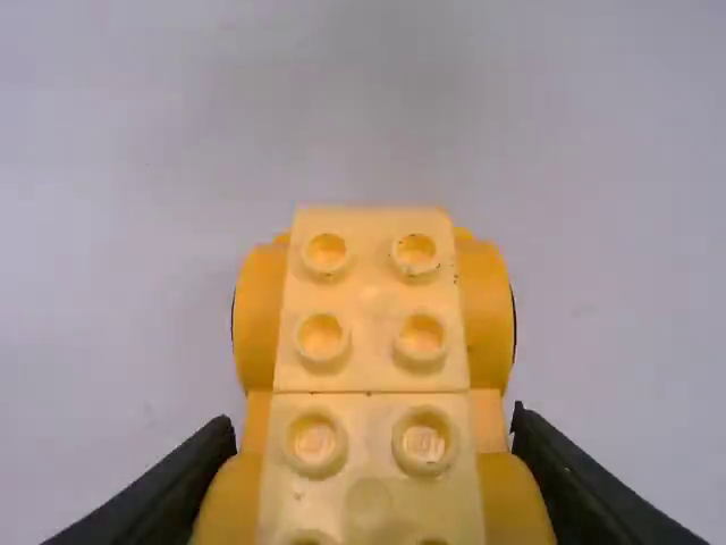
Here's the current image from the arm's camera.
The surface at (643, 375) lies at roughly 11.4 centimetres from the camera.
The depth of the surface at (44, 528) is 10.7 centimetres.
In this image, the depth of the surface at (203, 288) is roughly 14.0 centimetres.
Looking at the surface at (255, 506) and the surface at (118, 184), the camera sits closer to the surface at (255, 506).
The surface at (486, 140) lies at roughly 16.4 centimetres from the camera.
The estimated depth of the surface at (496, 295) from the camera is 9.0 centimetres.
The estimated distance from the surface at (486, 140) to the surface at (44, 528) is 17.5 centimetres.
The vector from the surface at (203, 288) to the surface at (118, 184) has a length of 6.6 centimetres.
